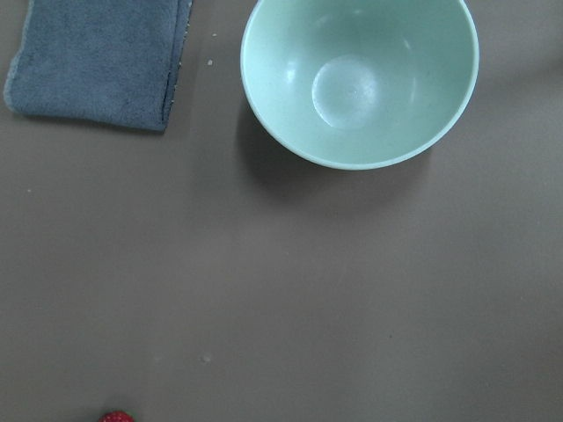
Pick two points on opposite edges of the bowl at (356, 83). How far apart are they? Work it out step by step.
True size ≈ 12.9 cm
Edges: (244, 84), (474, 84)
Apparent size = 474 − 244 = 230 px
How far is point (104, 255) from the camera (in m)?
0.294
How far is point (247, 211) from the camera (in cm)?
28.7
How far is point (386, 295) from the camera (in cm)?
27.2
